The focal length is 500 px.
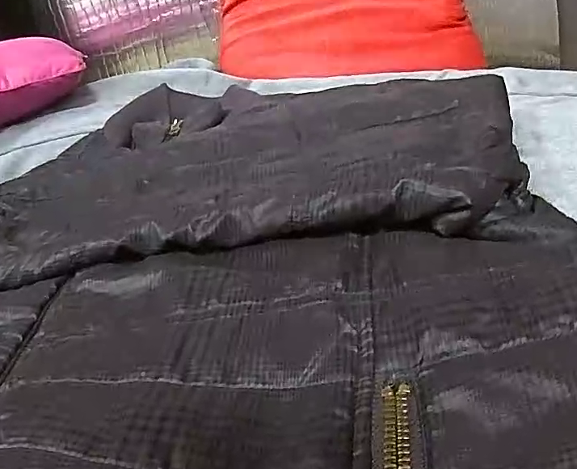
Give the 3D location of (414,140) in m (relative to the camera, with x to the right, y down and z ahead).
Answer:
(0.067, -0.052, 0.262)

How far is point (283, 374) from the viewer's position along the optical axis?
153mm

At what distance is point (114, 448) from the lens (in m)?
0.14

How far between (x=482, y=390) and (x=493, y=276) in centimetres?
5.6

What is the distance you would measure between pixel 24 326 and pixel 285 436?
15.0 cm

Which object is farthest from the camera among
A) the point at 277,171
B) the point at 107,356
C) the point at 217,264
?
the point at 277,171

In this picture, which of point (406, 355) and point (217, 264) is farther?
point (217, 264)

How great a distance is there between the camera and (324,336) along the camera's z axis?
0.543ft

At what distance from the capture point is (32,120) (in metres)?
0.56

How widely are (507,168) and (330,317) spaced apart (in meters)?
0.12

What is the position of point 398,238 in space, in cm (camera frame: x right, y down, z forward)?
(4.7, 0.0, 21.2)

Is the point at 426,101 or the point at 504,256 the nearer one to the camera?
the point at 504,256

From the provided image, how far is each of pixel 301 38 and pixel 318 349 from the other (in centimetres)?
63.4

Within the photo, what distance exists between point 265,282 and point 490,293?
8.7cm

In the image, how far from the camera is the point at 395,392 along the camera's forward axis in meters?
0.14

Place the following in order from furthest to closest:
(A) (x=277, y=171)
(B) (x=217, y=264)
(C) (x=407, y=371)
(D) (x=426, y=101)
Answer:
(D) (x=426, y=101) → (A) (x=277, y=171) → (B) (x=217, y=264) → (C) (x=407, y=371)

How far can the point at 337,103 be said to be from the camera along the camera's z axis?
376mm

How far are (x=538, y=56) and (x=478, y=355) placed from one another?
2.793 feet

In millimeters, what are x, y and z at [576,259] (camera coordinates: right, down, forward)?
(113, 4, 174)

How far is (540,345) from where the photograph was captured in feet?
0.46

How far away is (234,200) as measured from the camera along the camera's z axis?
24.5 centimetres

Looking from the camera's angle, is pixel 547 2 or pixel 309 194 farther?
pixel 547 2

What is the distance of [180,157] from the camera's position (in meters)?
0.34
